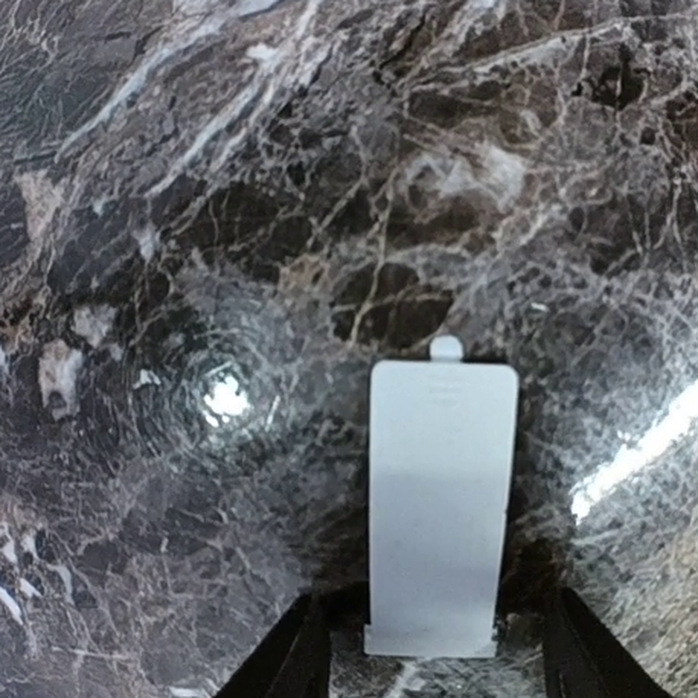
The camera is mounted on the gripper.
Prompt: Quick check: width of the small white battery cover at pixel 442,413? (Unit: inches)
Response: 1.0 in.

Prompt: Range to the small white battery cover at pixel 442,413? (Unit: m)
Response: 0.087 m.

